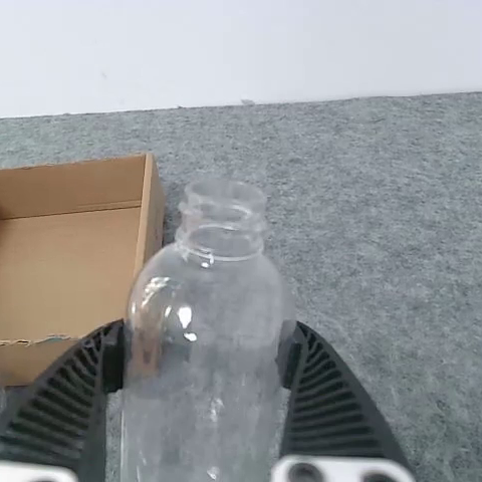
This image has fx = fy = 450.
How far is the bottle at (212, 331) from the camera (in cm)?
12.0
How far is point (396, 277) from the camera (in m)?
0.288
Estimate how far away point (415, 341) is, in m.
0.257
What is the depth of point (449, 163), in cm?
35.5
